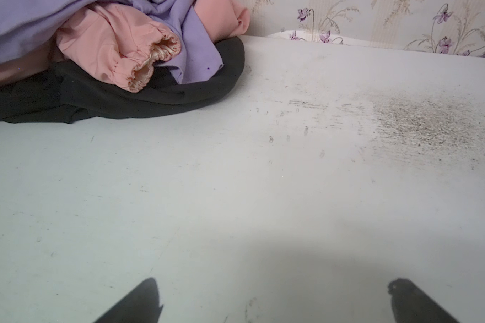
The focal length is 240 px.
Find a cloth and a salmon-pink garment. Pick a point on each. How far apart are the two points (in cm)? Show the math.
Cloth: at (59, 94), depth: about 26.7 cm
Salmon-pink garment: at (109, 38), depth: about 24.8 cm
Gap in the image plane: about 8.5 cm
Depth gap = 26.7 - 24.8 = 1.9 cm
Straight-line distance = sqrt(gap in the image plane^2 + depth gap^2) = sqrt(8.5^2 + 1.9^2) = 8.7 cm
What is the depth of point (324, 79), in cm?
31.6
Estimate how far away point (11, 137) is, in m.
0.252
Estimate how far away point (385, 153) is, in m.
0.236
